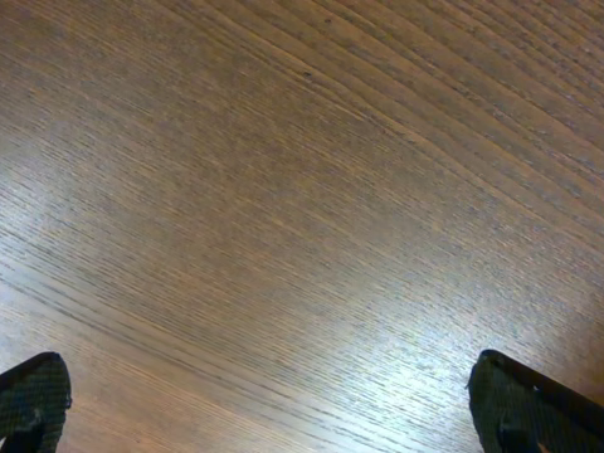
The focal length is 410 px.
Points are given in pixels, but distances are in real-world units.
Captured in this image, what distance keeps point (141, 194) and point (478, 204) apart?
148 mm

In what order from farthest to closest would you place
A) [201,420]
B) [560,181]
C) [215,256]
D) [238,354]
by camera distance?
[201,420], [238,354], [215,256], [560,181]

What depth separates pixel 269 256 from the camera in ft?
0.628

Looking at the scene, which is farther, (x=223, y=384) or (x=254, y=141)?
(x=223, y=384)

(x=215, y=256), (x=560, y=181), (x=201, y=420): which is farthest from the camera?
(x=201, y=420)

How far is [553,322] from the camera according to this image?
0.195 metres

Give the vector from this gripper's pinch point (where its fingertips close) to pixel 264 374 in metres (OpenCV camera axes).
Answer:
(-0.013, 0.046, 0.126)

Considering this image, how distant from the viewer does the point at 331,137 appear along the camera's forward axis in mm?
168

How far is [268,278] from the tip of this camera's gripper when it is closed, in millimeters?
102

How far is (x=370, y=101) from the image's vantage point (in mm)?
161

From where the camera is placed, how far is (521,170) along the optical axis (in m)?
0.168

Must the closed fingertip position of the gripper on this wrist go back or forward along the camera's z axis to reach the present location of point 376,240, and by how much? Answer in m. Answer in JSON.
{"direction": "forward", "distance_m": 0.090}

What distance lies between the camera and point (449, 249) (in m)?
0.184

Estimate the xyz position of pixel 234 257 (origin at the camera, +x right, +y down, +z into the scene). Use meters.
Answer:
(-0.032, 0.015, 0.193)

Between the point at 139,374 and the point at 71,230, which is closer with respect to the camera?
the point at 71,230

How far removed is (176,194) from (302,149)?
0.200ft

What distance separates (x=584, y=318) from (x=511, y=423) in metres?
0.140

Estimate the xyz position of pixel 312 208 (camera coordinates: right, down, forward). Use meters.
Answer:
(0.004, -0.008, 0.180)

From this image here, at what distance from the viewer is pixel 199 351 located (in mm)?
218

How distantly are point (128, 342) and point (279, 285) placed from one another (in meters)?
0.095

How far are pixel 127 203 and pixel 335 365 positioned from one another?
132 mm

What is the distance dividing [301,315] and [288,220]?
0.051m

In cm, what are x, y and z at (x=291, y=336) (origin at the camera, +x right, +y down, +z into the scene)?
(-0.6, 5.6, 20.9)

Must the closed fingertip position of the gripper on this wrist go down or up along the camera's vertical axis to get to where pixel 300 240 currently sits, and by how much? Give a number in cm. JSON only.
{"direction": "up", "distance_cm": 2.7}

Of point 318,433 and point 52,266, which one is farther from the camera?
point 318,433

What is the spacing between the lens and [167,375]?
22.7cm

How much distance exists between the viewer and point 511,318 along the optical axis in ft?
0.642
